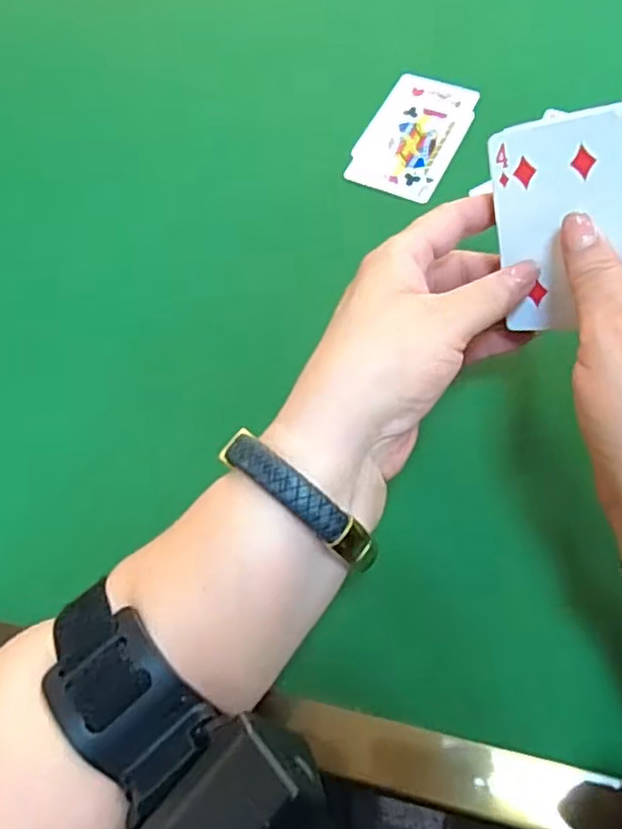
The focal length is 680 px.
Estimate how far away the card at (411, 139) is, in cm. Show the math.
Edge pixels: (441, 82), (382, 192)
Real span: about 8.3 cm
Apparent span = sqrt((441 - 382)^2 + (192 - 82)^2) = 125 px
Depth = focal length * real span / apparent span = 680 * 8.3 / 125 = 45.2 cm
